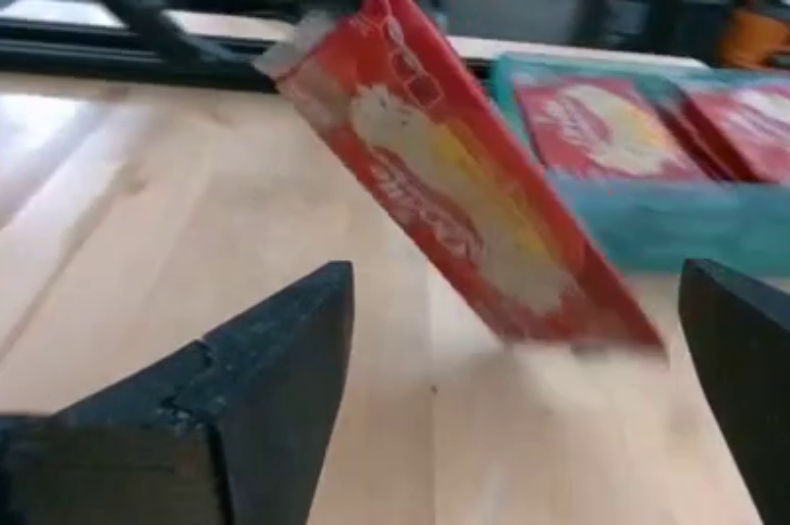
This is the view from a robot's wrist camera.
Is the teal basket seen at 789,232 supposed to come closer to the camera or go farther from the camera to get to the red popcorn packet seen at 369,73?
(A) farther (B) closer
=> B
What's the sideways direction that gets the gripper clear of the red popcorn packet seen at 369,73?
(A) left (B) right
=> B
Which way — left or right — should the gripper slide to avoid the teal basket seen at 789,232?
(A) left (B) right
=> A
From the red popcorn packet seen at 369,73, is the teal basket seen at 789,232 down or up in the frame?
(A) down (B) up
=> A
